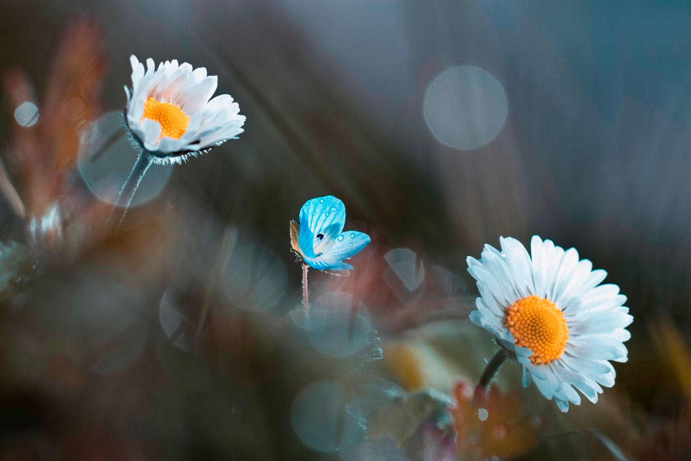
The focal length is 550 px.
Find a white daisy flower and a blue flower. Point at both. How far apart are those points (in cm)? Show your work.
White daisy flower: at (551, 317), depth ≈ 7.2 cm
Blue flower: at (325, 235), depth ≈ 6.4 cm
Gap in the image plane ≈ 3.1 cm
Depth gap = 7.2 - 6.4 = 0.8 cm
Straight-line distance = √(gap in the image plane² + depth gap²) = √(3.1² + 0.8²) = 3.2 cm
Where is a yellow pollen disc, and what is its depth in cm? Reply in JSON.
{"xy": [537, 327], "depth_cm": 7.0}
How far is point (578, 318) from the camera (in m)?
0.07
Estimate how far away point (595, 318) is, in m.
0.07
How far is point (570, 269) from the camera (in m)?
0.07
